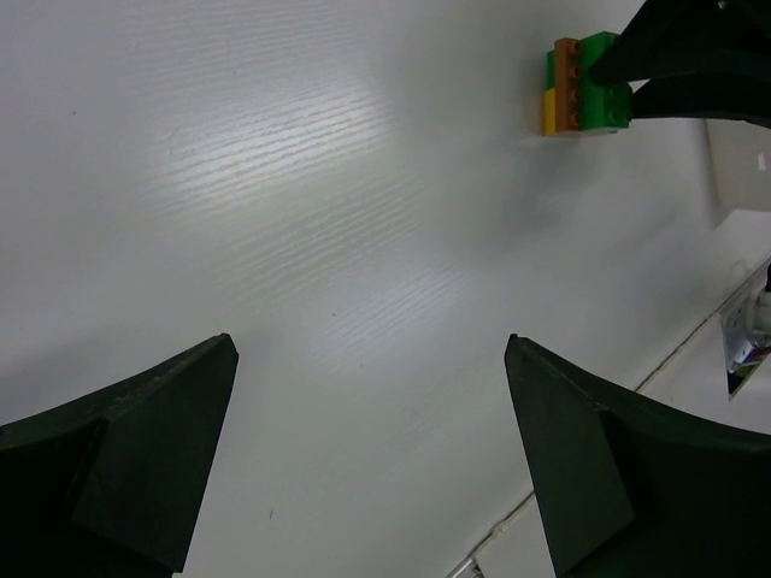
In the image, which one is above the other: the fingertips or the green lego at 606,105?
the green lego at 606,105
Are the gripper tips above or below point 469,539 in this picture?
above
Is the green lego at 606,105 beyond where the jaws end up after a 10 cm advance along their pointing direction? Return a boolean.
true
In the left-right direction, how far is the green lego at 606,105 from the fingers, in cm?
16.0 cm right
